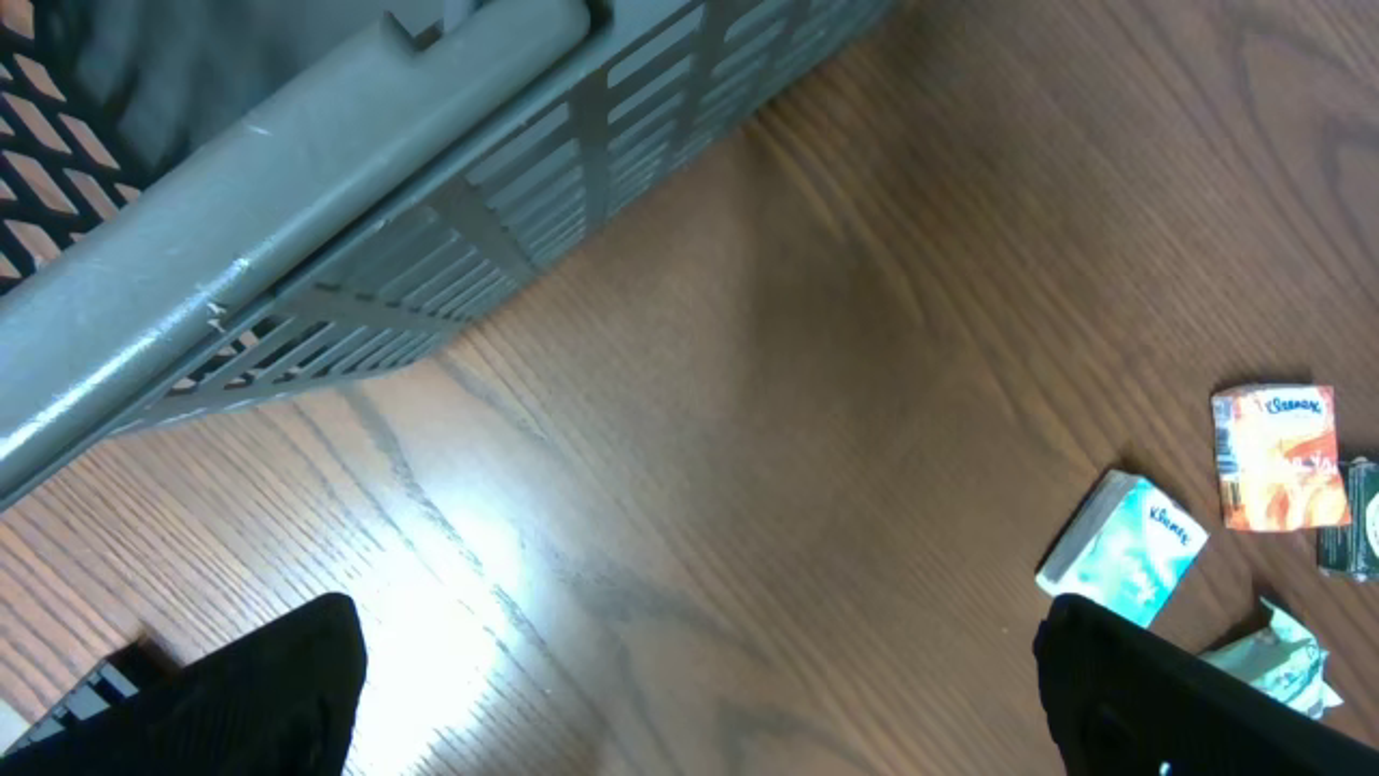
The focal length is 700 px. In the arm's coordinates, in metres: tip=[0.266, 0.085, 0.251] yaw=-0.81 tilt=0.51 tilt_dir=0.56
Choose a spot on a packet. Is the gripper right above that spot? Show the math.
Packet: pixel (1276, 658)
Going straight down, the gripper lands at: (634, 477)
Error right in the picture ≈ 0.329 m
Error up in the picture ≈ -0.090 m
Picture right, in the arm's axes = (cos(yaw), sin(yaw)) = (cos(-0.81), sin(-0.81)) = (0.689, -0.724)
Picture up, in the arm's axes = (-sin(yaw), cos(yaw)) = (0.724, 0.689)
Move = error right × picture right + error up × picture up = 0.329 × (0.689, -0.724) + (-0.090) × (0.724, 0.689) = (0.162, -0.300) m
New position = tip + move = (0.266, 0.085) + (0.162, -0.300) = (0.428, -0.215) m
Length of the move = √(0.162² + (-0.300)²) = 0.341 m
Lined up (within 0.02 m)? 0.341 ≥ 0.02, so no
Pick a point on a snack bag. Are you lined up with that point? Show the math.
Snack bag: pixel (1276, 419)
Going straight down, the gripper lands at: (634, 477)
Error right in the picture ≈ 0.325 m
Error up in the picture ≈ 0.033 m
Picture right, in the arm's axes = (cos(yaw), sin(yaw)) = (cos(-0.81), sin(-0.81)) = (0.689, -0.724)
Picture up, in the arm's axes = (-sin(yaw), cos(yaw)) = (0.724, 0.689)
Move = error right × picture right + error up × picture up = 0.325 × (0.689, -0.724) + 0.033 × (0.724, 0.689) = (0.248, -0.213) m
New position = tip + move = (0.266, 0.085) + (0.248, -0.213) = (0.514, -0.128) m
Length of the move = √(0.248² + (-0.213)²) = 0.327 m
Lined up (within 0.02 m)? 0.327 ≥ 0.02, so no
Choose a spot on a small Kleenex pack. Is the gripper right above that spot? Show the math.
Small Kleenex pack: pixel (1132, 539)
Going straight down, the gripper lands at: (634, 477)
Error right in the picture ≈ 0.247 m
Error up in the picture ≈ -0.028 m
Picture right, in the arm's axes = (cos(yaw), sin(yaw)) = (cos(-0.81), sin(-0.81)) = (0.689, -0.724)
Picture up, in the arm's axes = (-sin(yaw), cos(yaw)) = (0.724, 0.689)
Move = error right × picture right + error up × picture up = 0.247 × (0.689, -0.724) + (-0.028) × (0.724, 0.689) = (0.150, -0.198) m
New position = tip + move = (0.266, 0.085) + (0.150, -0.198) = (0.416, -0.113) m
Length of the move = √(0.150² + (-0.198)²) = 0.248 m
Lined up (within 0.02 m)? 0.248 ≥ 0.02, so no
